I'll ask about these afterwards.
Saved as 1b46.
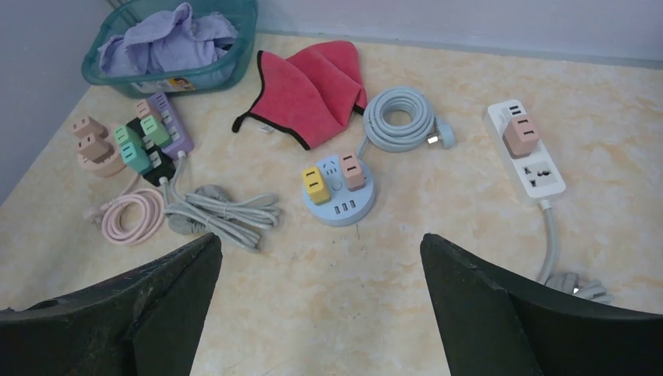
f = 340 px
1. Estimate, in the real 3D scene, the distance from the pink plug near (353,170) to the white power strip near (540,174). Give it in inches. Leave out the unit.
9.8
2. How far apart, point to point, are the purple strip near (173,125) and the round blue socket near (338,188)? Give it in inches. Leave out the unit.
13.9
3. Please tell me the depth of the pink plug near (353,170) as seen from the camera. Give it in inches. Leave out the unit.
18.1
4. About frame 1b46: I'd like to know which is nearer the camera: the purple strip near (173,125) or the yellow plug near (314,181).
yellow plug
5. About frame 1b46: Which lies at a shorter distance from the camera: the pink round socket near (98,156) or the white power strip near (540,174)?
white power strip
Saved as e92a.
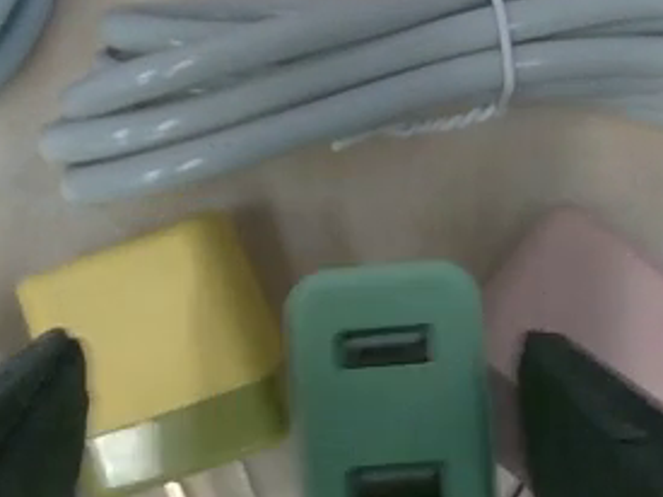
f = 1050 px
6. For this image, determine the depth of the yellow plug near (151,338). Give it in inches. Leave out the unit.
7.6
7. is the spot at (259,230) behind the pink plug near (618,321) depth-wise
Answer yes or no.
Yes.
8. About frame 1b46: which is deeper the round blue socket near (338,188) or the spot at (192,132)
spot at (192,132)
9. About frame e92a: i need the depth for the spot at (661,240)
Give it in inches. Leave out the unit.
8.2
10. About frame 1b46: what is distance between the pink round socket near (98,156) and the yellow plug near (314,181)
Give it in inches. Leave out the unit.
17.7
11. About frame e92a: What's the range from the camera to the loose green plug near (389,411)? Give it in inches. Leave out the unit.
5.7
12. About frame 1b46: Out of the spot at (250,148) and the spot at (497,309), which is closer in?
spot at (497,309)
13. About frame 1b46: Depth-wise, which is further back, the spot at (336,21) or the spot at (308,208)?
spot at (336,21)
